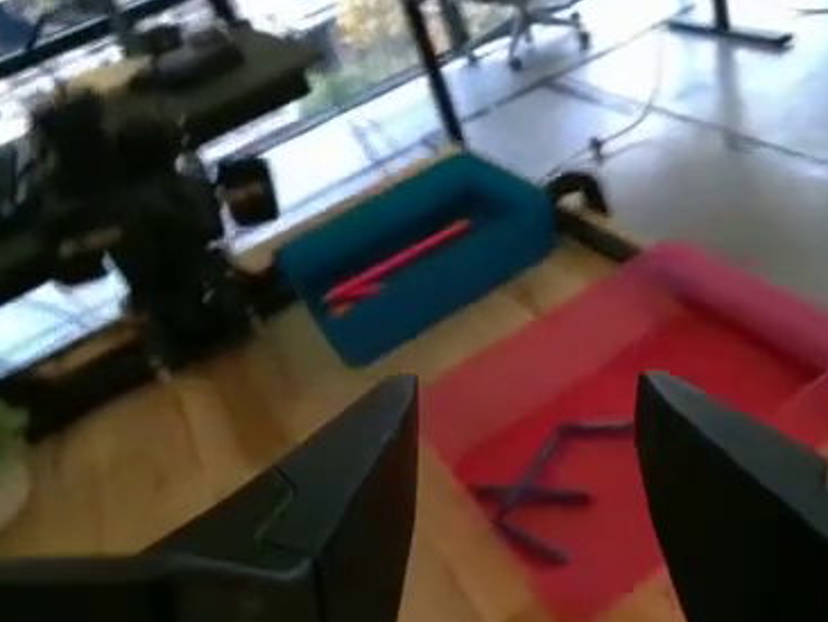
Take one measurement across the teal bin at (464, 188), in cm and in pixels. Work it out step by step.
Real size ≈ 26.7 cm
Edges: (313, 312), (535, 186)
Apparent size = sqrt((535 - 313)^2 + (312 - 186)^2) = 255 px
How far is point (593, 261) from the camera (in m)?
0.715
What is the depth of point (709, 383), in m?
0.539
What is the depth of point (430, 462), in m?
0.560
